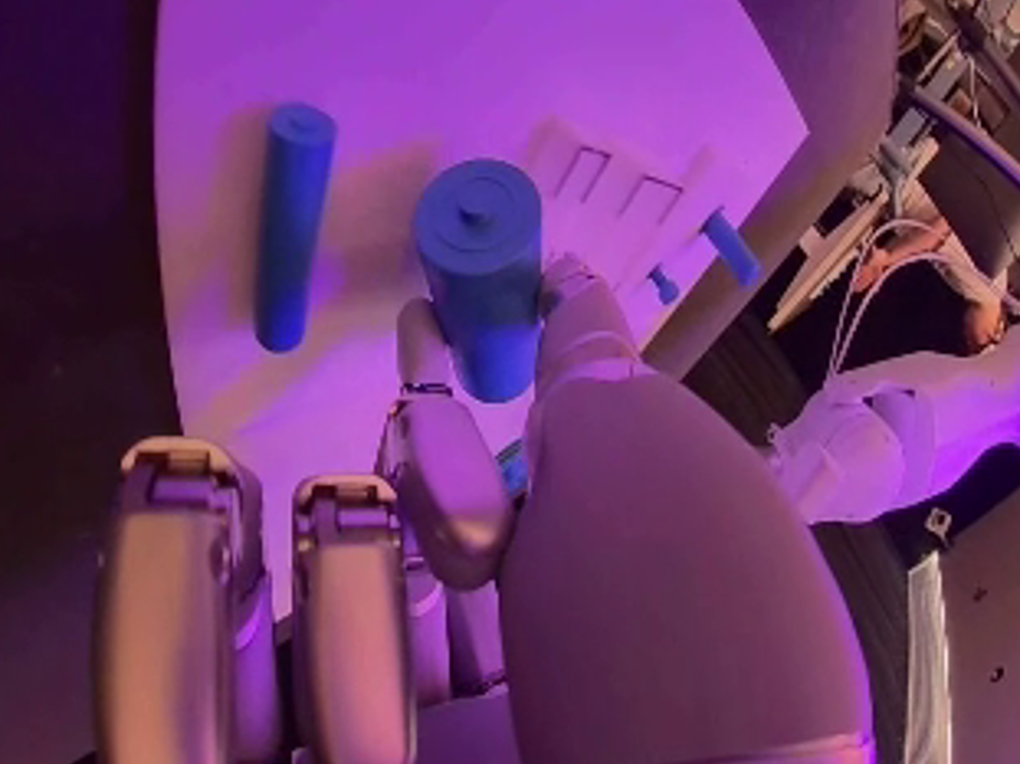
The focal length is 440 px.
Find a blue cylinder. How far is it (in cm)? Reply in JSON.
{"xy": [300, 139], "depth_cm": 7.1}
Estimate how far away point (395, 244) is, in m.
0.126
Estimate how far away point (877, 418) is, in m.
0.312
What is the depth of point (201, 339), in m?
0.101
